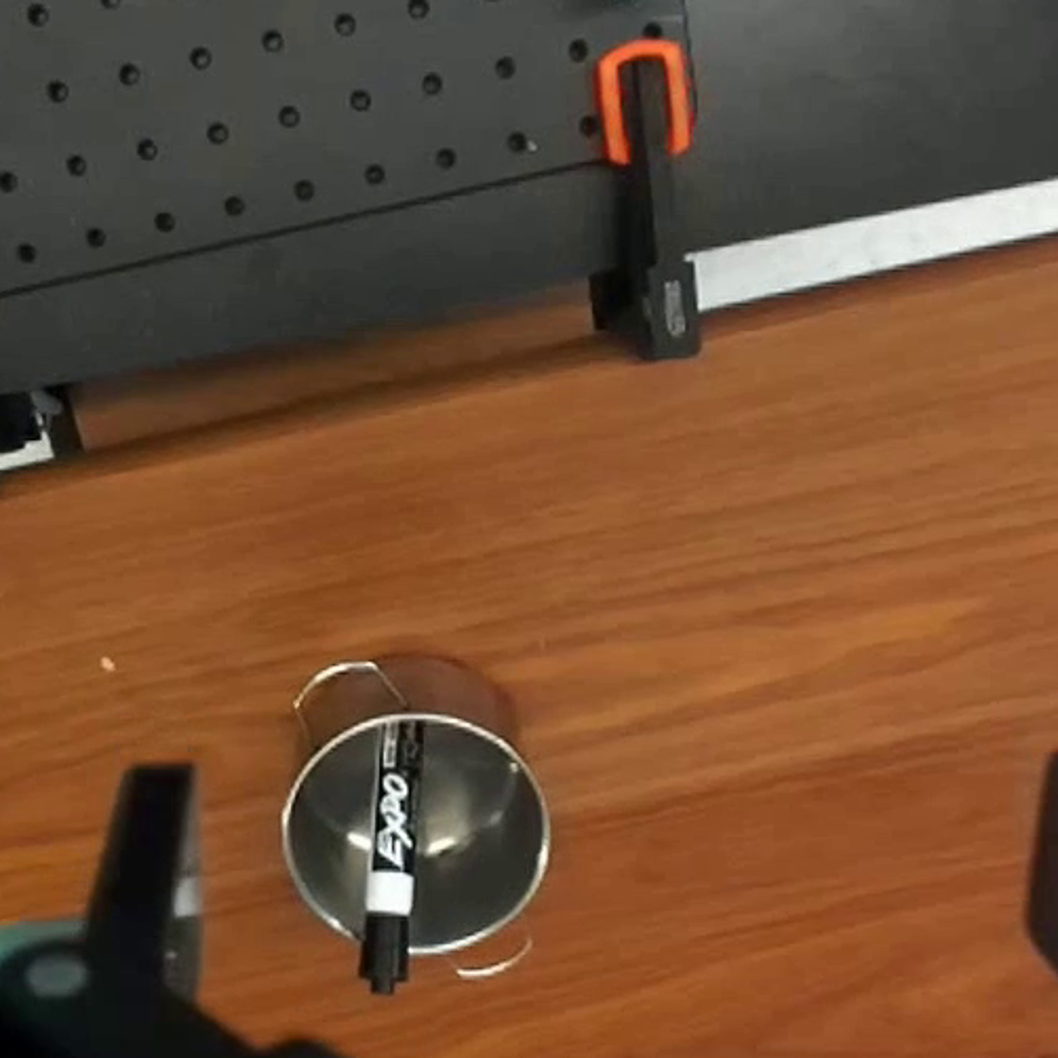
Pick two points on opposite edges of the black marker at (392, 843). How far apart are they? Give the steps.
True span ≈ 9.9 cm
Edges: (382, 994), (402, 720)
Apparent span = √((402 - 382)² + (994 - 720)²) = 275 px
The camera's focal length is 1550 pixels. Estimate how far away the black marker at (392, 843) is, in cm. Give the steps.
Depth = focal length · true span / apparent span = 1550 · 9.9 / 275 = 55.8 cm
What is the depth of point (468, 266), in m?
0.559
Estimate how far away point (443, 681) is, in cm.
58.7
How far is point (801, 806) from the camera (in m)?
0.630
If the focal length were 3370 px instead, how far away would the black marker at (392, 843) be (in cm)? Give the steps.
Depth = focal length · true span / apparent span = 3370 · 9.9 / 275 = 121.3 cm
